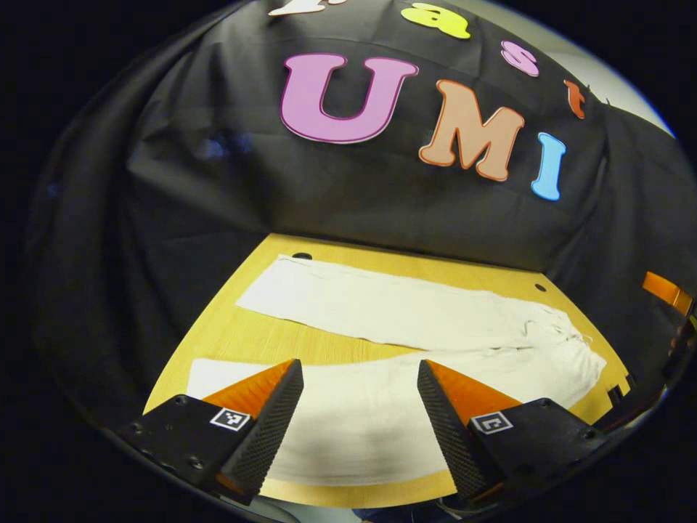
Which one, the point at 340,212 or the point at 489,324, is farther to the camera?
the point at 340,212

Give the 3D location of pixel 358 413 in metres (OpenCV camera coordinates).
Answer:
(0.007, 0.180, 0.194)

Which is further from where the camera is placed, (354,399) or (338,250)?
(338,250)

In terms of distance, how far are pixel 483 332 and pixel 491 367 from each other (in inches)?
3.53

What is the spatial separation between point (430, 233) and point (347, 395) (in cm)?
48.2

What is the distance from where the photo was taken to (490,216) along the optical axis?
1.679 ft

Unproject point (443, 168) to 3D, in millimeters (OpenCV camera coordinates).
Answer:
(214, -242, 460)

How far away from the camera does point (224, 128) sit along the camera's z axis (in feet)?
1.280

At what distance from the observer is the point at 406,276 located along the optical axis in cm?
48.7

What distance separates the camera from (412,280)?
47.0cm

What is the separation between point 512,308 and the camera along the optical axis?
1.377 feet

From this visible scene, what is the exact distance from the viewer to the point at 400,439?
0.529 ft

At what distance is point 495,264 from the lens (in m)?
0.604

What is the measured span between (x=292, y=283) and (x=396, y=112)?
0.445m

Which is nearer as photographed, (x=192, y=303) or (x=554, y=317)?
(x=554, y=317)

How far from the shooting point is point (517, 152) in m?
0.408

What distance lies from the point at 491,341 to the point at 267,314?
360 mm

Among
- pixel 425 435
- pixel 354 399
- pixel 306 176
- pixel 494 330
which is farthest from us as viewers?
pixel 306 176

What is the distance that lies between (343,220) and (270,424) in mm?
512

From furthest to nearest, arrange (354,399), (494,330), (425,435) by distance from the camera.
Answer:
(494,330)
(354,399)
(425,435)

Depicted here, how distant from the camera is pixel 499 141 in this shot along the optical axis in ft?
1.309

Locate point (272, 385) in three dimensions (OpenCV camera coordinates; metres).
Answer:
(-0.041, 0.073, 0.101)

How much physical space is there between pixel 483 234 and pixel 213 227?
2.306ft
